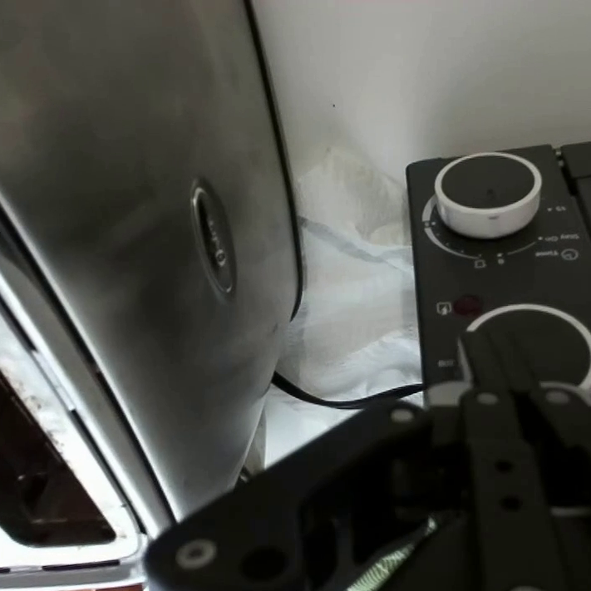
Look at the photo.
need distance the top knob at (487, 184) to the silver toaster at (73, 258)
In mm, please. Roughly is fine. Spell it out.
One hundred fifty-five millimetres.

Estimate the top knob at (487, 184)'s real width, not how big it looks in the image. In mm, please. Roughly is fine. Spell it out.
Thirty-nine millimetres.

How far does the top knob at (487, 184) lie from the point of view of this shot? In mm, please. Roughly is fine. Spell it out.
Two hundred forty-one millimetres.

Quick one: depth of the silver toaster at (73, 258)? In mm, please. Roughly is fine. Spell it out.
One hundred forty-three millimetres.

